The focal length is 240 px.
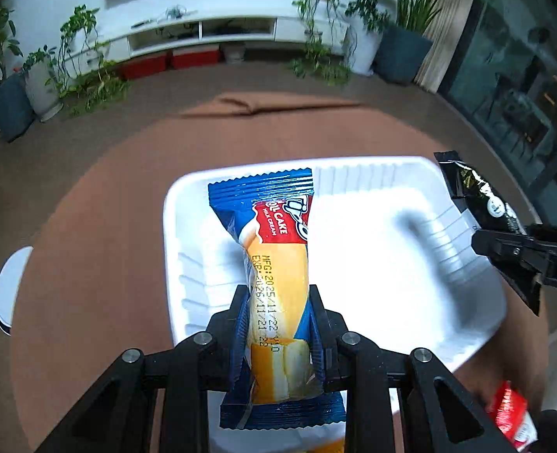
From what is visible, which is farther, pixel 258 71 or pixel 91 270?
pixel 258 71

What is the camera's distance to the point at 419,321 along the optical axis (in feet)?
0.48

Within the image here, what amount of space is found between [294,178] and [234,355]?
0.09 meters

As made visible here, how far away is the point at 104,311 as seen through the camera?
12.6cm

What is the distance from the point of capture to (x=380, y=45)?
1.31 meters

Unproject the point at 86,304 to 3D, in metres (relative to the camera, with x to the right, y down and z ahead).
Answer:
(-0.137, 0.055, 0.125)

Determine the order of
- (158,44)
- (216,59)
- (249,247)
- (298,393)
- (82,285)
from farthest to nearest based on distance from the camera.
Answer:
(216,59), (158,44), (82,285), (249,247), (298,393)

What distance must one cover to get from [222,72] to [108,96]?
0.74m

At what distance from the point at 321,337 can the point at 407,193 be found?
19.5 centimetres

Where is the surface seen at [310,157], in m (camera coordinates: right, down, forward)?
(0.030, -0.065, 0.220)

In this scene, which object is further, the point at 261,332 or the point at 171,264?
the point at 171,264

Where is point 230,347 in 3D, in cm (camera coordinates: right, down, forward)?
(-1.6, 4.1, 7.4)

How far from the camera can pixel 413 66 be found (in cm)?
130.4

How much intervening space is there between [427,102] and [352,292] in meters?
2.03

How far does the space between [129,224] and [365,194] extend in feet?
0.67

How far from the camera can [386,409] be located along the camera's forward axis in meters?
0.04

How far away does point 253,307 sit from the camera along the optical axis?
0.10 metres

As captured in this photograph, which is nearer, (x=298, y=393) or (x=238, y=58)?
(x=298, y=393)

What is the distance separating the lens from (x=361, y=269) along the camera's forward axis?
6.45 inches

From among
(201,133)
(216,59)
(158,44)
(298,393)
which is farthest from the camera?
(216,59)

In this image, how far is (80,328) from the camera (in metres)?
0.11

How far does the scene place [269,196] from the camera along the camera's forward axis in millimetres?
121

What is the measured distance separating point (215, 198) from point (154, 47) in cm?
158.9
